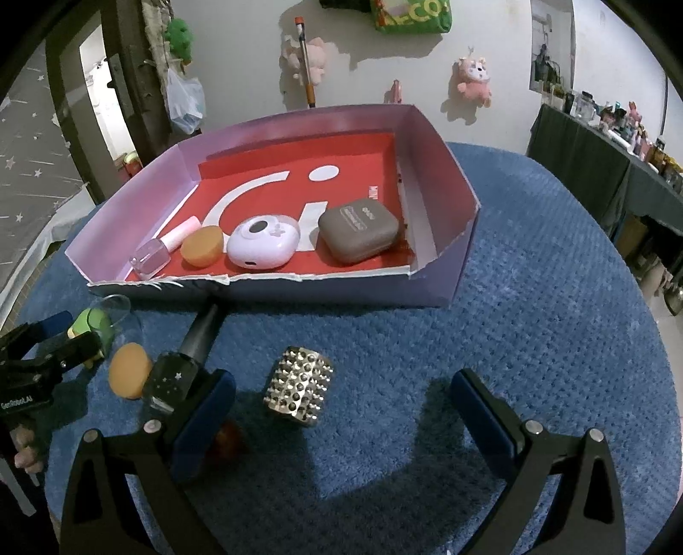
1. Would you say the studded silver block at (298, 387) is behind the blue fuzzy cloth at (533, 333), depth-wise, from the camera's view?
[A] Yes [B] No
[B]
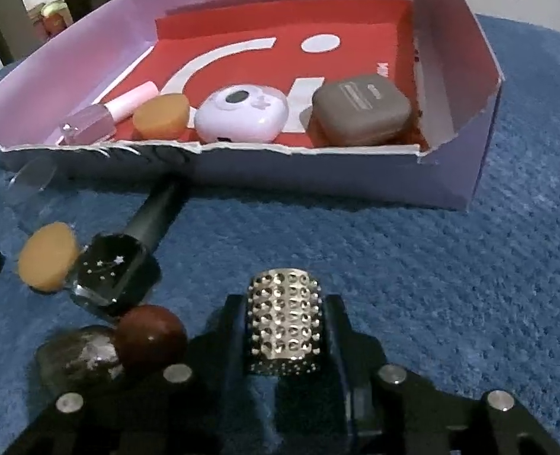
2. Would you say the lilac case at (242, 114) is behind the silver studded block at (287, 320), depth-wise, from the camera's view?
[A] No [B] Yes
[B]
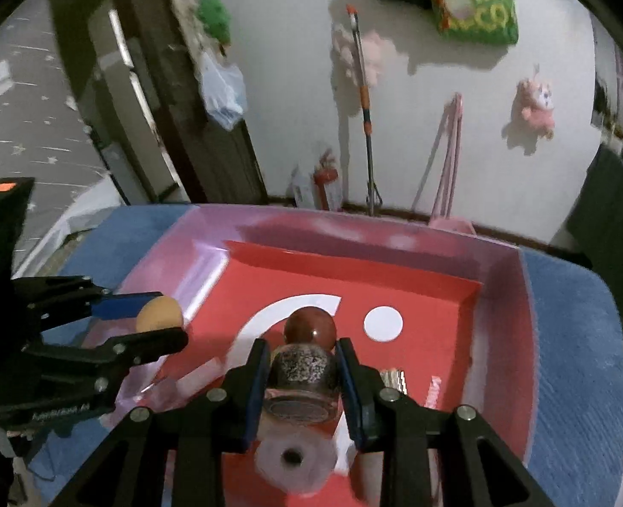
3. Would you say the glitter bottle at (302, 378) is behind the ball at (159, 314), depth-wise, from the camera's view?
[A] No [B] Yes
[A]
